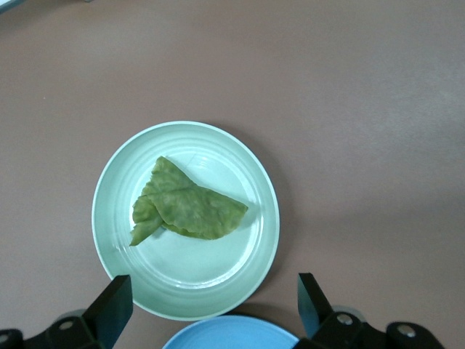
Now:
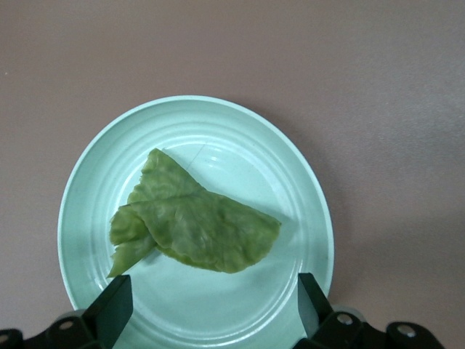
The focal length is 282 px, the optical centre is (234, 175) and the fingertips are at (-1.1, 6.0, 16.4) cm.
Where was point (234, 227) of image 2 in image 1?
[216, 209]
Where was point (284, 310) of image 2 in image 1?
[249, 264]
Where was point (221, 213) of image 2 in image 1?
[208, 200]
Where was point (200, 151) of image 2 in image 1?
[192, 158]
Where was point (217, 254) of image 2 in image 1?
[204, 227]
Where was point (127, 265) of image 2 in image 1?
[142, 237]
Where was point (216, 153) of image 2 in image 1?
[204, 160]
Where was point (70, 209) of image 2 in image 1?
[100, 199]
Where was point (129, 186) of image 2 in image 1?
[142, 183]
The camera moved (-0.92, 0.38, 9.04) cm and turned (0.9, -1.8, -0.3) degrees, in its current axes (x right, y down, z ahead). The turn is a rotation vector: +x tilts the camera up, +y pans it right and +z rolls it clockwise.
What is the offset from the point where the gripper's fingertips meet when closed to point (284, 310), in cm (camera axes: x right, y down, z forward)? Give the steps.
Same point in image 1: (249, 264)
Lens distortion: small
Corrected for the turn = (249, 264) rotated by (-0.9, 1.8, 0.3) degrees = (258, 269)
Shift in y = 269 − 310 = -41 px
Pixels from centre = 269 − 175 = 94 px
Depth = (focal length × move down − pixels from centre × move ahead) ÷ shift = (282 × 0.38 − 94 × 9.04) ÷ (-41) = (107.16 − 849.76) ÷ (-41) = -742.6 ÷ (-41) = 18.1 cm
Right of the camera = (x − centre x) × depth ÷ focal length = (284 − 234) × 18.1 ÷ 282 = 3.2 cm
Down from the camera = (y − centre y) × depth ÷ focal length = (310 − 175) × 18.1 ÷ 282 = 8.7 cm
From the fingertips = (right, down, depth) − fingertips = (3.2, 8.7, 18.1) − (-1.1, 6.0, 16.4) = (4.3, 2.7, 1.7) cm
If I closed now, would that point be between the fingertips? no
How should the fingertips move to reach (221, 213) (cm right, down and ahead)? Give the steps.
Same point in image 1: (208, 200)
Lens distortion: small
Corrected for the turn = (208, 200) rotated by (-0.9, 1.8, 0.3) degrees = (217, 204)
Shift in y = 204 − 213 = -9 px, too small to triangulate
Depth ≈ 18.4 cm
Right of the camera = (x − centre x) × depth ÷ focal length = (221 − 234) × 18.4 ÷ 282 = -0.8 cm
Down from the camera = (y − centre y) × depth ÷ focal length = (213 − 175) × 18.4 ÷ 282 = 2.5 cm
From the fingertips = (right, down, depth) − fingertips = (-0.8, 2.5, 18.4) − (-1.1, 6.0, 16.4) = (0.3, -3.5, 2.0) cm
If I closed now, would that point be between the fingertips? no
